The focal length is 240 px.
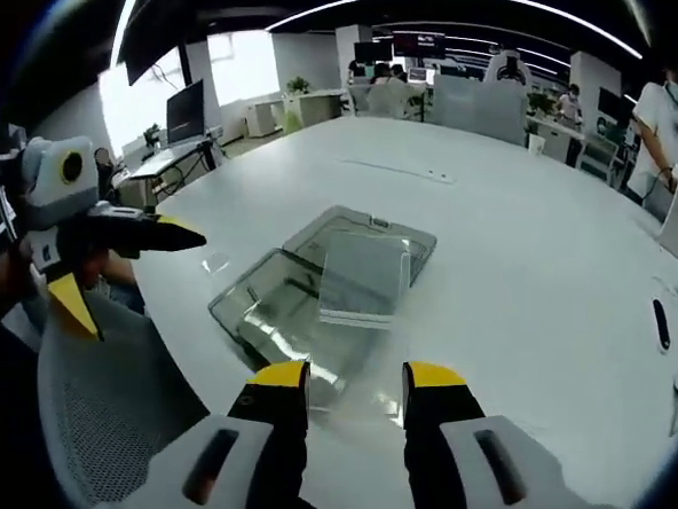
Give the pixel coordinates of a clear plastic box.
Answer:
(266, 308)

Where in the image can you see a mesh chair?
(112, 423)

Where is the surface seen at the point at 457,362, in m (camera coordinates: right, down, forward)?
(0.118, 0.109, 0.204)

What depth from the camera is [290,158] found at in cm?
70.0

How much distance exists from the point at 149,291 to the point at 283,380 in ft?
1.299

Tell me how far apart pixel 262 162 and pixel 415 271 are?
645 millimetres

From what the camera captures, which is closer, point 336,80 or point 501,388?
point 501,388

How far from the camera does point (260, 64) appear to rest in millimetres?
3676

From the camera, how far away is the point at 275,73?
4.008m

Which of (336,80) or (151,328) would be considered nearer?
(151,328)

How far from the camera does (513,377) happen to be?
0.175 metres

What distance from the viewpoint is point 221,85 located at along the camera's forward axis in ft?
11.071

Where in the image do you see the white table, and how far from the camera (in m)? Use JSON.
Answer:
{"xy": [512, 239], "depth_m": 0.327}

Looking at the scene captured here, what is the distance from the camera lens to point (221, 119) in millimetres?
3716

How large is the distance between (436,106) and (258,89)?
4553 millimetres

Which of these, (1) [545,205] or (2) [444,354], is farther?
(1) [545,205]

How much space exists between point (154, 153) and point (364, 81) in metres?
3.707

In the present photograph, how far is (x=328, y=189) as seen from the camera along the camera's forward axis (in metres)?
0.503

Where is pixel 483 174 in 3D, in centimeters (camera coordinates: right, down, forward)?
(36.7, -20.4, 51.2)

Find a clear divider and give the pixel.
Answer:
[363, 281]

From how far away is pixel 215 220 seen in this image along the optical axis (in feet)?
1.532
